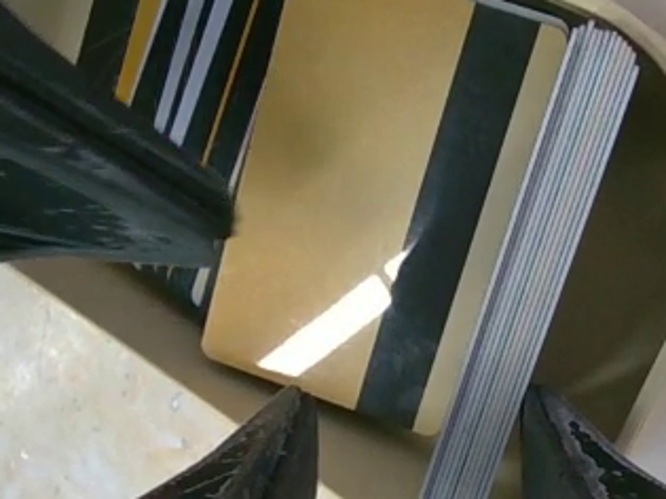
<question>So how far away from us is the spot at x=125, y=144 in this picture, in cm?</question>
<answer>14.7 cm</answer>
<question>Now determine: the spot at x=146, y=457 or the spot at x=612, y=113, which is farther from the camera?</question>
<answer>The spot at x=146, y=457</answer>
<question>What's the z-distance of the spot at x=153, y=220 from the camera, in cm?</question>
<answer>15.1 cm</answer>
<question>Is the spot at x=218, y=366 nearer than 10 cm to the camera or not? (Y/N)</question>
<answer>N</answer>
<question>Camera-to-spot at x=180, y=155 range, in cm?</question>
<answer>15.2 cm</answer>
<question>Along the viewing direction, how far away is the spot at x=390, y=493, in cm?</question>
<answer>17.2 cm</answer>
